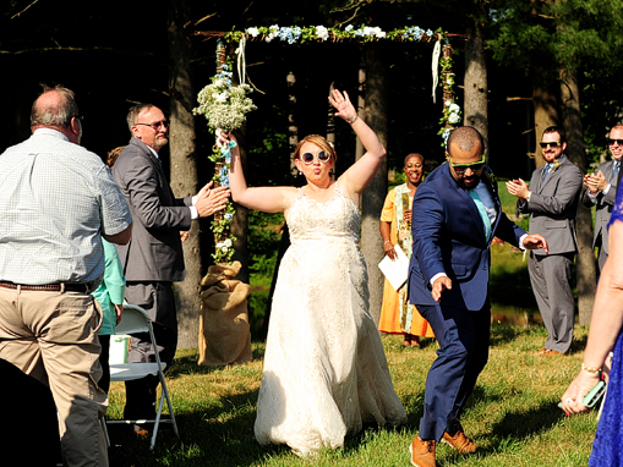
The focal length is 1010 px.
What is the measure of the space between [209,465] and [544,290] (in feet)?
19.3

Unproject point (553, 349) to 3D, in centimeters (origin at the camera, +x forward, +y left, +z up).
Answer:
(1093, -263, -126)

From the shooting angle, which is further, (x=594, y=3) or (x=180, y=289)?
(x=180, y=289)

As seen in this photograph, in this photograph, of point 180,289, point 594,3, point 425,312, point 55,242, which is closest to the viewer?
point 55,242

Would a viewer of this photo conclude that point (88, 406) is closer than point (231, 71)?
Yes

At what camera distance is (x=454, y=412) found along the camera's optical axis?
6238 mm

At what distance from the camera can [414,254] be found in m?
6.22

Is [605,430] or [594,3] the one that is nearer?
[605,430]

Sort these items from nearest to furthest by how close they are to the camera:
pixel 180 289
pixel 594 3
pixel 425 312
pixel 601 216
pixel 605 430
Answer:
pixel 605 430 < pixel 425 312 < pixel 601 216 < pixel 594 3 < pixel 180 289

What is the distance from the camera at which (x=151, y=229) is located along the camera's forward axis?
703cm

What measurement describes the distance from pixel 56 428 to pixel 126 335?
2659mm

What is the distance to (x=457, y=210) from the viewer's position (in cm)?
616

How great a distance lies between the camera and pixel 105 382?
619 centimetres

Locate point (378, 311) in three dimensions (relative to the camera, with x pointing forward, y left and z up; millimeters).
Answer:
(14423, -963, -1111)

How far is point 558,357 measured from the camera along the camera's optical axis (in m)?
10.6

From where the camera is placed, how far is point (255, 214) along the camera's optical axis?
98.6 feet

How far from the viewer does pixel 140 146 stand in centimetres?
715

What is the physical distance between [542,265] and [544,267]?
56mm

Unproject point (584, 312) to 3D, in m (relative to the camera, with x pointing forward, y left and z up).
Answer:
(14.10, -3.83, -1.11)

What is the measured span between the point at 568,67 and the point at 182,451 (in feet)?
25.4

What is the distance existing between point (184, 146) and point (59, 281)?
30.9ft

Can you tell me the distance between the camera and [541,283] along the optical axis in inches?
442

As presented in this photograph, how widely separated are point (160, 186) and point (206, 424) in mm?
1838
